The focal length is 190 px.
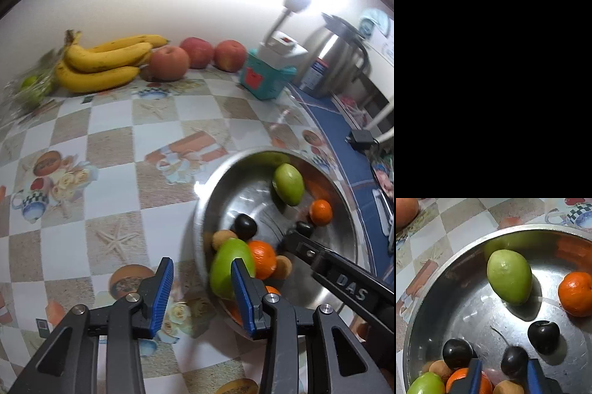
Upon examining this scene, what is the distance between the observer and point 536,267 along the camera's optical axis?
0.179 metres

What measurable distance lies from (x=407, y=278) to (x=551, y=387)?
0.806 feet

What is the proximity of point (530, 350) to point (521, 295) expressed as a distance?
1.94 inches

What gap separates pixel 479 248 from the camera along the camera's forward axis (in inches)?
7.12

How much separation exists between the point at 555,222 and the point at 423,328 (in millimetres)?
185

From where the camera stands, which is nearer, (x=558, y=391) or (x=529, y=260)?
(x=558, y=391)

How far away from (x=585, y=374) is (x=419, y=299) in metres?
0.175

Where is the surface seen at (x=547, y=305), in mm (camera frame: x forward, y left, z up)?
(164, -49, -8)

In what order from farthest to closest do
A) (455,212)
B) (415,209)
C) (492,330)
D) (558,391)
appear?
(415,209), (455,212), (492,330), (558,391)

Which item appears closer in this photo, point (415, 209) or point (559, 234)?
point (559, 234)

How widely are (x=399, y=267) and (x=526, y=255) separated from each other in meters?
0.210

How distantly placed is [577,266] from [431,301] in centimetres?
14.8

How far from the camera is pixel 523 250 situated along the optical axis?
0.577 ft

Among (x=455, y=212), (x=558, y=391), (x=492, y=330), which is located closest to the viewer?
(x=558, y=391)

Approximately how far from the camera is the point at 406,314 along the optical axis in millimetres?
229

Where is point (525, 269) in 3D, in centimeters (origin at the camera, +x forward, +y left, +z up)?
(15.2, -2.6, 2.2)

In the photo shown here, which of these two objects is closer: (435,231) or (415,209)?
(435,231)

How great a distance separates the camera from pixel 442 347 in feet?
0.608

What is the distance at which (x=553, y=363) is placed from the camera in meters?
0.143

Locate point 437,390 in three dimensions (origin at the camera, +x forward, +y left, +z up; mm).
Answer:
(129, 46, -74)

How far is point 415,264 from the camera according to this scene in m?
0.257

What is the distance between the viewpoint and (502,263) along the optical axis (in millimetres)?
155

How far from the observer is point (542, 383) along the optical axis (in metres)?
0.082
